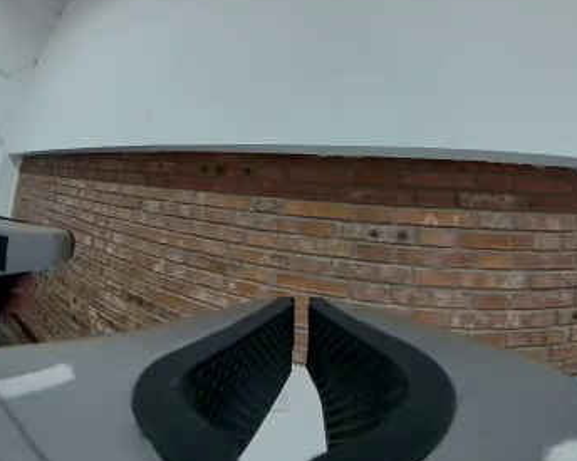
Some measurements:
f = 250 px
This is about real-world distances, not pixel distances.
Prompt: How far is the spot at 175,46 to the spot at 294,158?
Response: about 72.2 centimetres

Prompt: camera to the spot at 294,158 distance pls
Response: about 79.9 centimetres

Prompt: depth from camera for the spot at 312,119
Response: about 63.8 centimetres

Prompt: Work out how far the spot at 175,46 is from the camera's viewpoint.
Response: about 83.0 centimetres

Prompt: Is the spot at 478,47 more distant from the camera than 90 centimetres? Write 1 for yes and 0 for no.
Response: 0

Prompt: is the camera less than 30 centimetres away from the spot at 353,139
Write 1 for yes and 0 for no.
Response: 0

